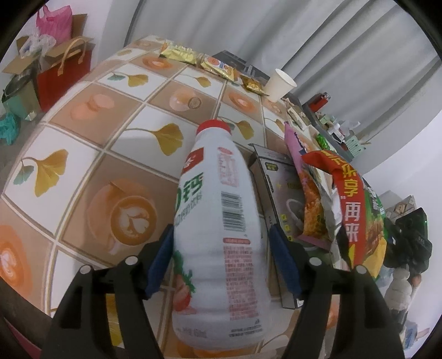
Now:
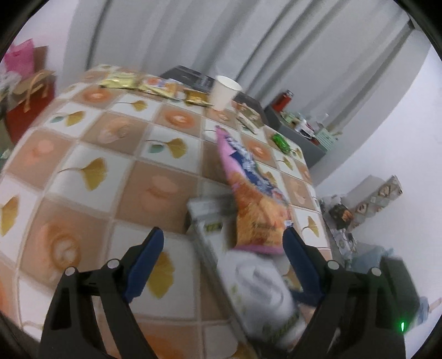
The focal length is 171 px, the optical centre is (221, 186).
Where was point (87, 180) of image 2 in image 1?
[161, 144]
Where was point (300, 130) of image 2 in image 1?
[332, 133]
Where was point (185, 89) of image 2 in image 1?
[242, 75]
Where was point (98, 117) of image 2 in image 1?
[163, 84]
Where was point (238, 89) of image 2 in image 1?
[294, 86]
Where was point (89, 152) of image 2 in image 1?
[160, 116]
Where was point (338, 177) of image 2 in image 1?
hidden
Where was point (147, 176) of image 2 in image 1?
hidden
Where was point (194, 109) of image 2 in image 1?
[252, 96]
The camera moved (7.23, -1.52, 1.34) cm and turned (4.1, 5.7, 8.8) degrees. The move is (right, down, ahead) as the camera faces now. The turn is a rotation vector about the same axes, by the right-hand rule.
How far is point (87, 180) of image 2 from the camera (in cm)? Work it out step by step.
Same point in image 1: (161, 144)
Lens distortion: too large to triangulate
Depth ≈ 16.0 cm
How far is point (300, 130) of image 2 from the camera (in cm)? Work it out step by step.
Same point in image 1: (332, 133)
Lens distortion: too large to triangulate
Depth ≈ 107.2 cm
